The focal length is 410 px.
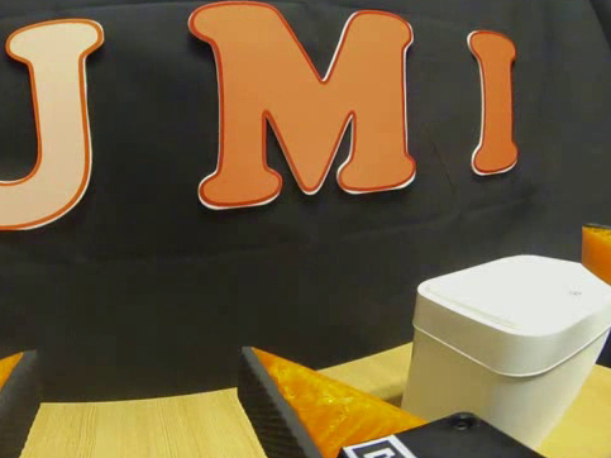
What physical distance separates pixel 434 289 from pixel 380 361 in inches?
13.09

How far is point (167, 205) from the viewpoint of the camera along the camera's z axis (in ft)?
1.529

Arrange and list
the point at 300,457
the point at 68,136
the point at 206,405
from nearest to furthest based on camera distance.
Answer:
the point at 300,457
the point at 68,136
the point at 206,405

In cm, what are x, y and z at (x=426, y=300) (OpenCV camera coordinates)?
(11.9, 7.5, 36.8)

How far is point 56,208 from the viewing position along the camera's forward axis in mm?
403

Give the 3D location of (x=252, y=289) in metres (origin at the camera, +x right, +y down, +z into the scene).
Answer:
(-0.069, 0.093, 0.547)

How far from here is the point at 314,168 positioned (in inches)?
20.94

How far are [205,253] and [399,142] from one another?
12.92 inches

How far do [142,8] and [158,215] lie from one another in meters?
0.295

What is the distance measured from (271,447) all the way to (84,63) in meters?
0.459

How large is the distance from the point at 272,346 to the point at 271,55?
1.504 ft

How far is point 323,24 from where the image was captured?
1.622 ft

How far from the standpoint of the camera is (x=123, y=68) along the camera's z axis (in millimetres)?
398

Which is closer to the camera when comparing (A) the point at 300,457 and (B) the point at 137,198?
(A) the point at 300,457

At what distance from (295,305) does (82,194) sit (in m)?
0.343

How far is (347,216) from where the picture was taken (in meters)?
0.582

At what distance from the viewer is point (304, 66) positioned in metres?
0.492

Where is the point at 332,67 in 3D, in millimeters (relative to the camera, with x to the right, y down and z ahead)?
(50, -236, 508)

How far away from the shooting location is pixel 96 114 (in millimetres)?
398

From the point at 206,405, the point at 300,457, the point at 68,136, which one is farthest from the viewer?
the point at 206,405

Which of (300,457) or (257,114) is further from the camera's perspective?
(257,114)

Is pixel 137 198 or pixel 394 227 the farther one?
pixel 394 227

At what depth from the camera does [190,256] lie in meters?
0.496
